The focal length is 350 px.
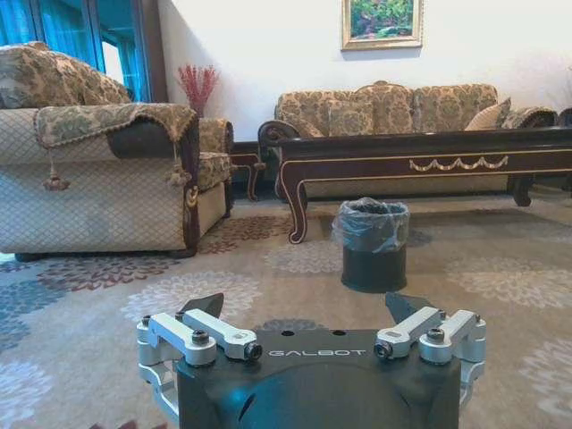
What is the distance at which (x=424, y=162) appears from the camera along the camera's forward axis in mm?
1648

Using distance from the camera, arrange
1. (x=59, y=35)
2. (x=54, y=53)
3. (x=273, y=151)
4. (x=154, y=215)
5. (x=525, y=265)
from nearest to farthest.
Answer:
1. (x=525, y=265)
2. (x=154, y=215)
3. (x=54, y=53)
4. (x=273, y=151)
5. (x=59, y=35)

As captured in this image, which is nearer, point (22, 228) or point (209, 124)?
point (22, 228)

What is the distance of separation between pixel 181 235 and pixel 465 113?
2.882 metres

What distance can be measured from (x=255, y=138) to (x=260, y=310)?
111.94 inches

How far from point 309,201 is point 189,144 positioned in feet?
4.864

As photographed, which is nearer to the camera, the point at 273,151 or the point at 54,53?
the point at 54,53

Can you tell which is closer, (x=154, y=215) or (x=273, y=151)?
(x=154, y=215)

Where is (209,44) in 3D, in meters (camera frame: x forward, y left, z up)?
(3.508, 0.783, 1.756)

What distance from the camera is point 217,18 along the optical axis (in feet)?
11.336

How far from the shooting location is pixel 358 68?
3510 mm

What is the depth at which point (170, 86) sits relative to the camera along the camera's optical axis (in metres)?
3.606

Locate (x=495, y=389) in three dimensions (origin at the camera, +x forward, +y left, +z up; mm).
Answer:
(695, -413, -338)

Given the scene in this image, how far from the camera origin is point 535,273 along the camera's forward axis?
124.2 cm

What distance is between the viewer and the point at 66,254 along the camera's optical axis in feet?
5.585

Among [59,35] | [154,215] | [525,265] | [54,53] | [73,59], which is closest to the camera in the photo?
[525,265]

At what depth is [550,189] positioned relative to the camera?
3004 mm

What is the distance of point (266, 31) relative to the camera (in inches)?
136.40

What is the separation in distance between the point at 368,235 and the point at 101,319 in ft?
2.812

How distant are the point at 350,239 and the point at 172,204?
0.804m

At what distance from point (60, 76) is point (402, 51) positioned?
9.939ft

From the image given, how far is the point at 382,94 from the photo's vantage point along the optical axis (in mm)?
3297

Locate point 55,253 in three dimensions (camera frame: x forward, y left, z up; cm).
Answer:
(169.8, 112.7, -16.5)
